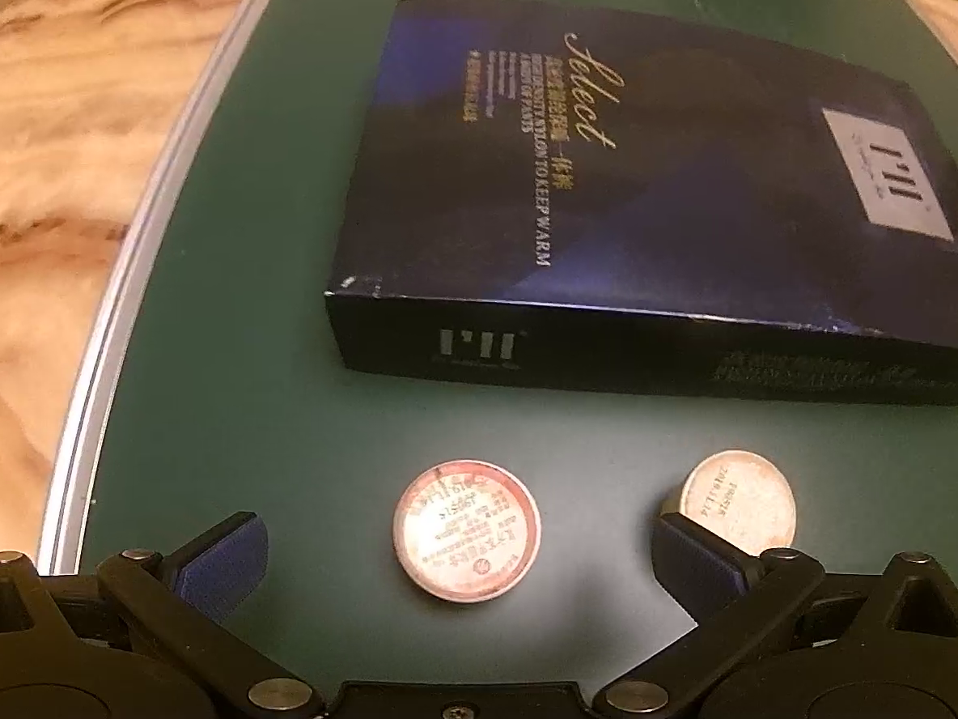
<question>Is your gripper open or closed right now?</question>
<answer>It is open, with its two fingers spread wide apart.</answer>
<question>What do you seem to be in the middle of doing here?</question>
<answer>Reaching for a small round object</answer>
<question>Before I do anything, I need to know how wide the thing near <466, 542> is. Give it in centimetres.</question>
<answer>4.0 cm.</answer>
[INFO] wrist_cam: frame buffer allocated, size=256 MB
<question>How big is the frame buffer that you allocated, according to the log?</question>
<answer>The log says the frame buffer is 256 MB.</answer>
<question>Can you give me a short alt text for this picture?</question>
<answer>Robot gripper near round containers and a box</answer>
